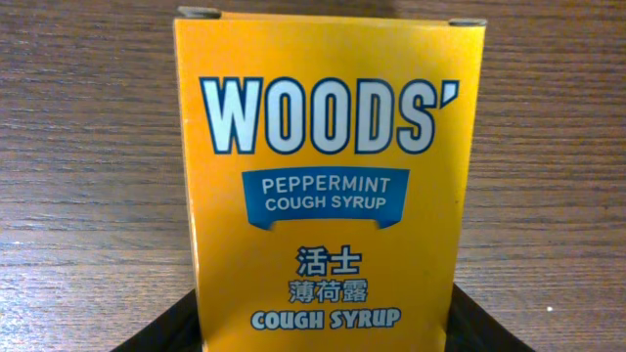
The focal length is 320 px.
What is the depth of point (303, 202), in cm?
6.1
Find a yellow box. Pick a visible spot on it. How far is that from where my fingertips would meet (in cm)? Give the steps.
Where the fingertips would meet: at (309, 291), depth ≈ 9.5 cm
Yellow box: at (329, 99), depth ≈ 5.7 cm
Ahead = object depth - fingertip depth = 5.7 - 9.5 = -3.8 cm
Right of the fingertips ≈ 0.4 cm
Down from the fingertips ≈ -4.8 cm
Distance = sqrt(ahead^2 + right^2 + down^2) = sqrt((-3.8)^2 + 0.4^2 + (-4.8)^2) = 6.1 cm
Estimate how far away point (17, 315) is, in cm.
10.8
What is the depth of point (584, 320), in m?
0.12
